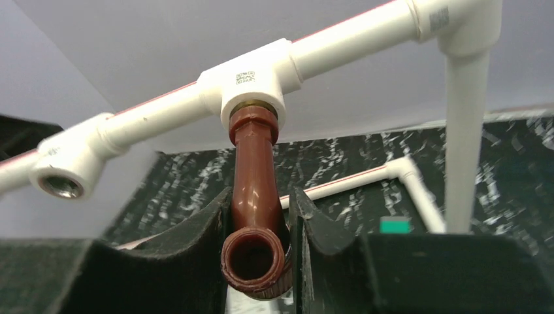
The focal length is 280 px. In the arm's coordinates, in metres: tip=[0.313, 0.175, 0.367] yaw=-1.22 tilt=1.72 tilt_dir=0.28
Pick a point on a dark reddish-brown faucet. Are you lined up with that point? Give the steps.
Dark reddish-brown faucet: pixel (257, 271)
Going straight down, the gripper lands at: (262, 193)
Gap right in the image ≈ 0.002 m
Gap up in the image ≈ -0.047 m
Image right, in the arm's axes = (cos(yaw), sin(yaw)) = (cos(-1.22), sin(-1.22)) = (0.344, -0.939)
Image up, in the arm's axes = (-sin(yaw), cos(yaw)) = (0.939, 0.344)
Move = gap right · image right + gap up · image up = 0.002 · (0.344, -0.939) + (-0.047) · (0.939, 0.344) = (-0.043, -0.018) m
Target = tip + move = (0.313, 0.175) + (-0.043, -0.018) = (0.270, 0.157) m
Length of the move = √((-0.043)² + (-0.018)²) = 0.047 m
Lined up (within 0.02 m)? 0.047 ≥ 0.02, so no
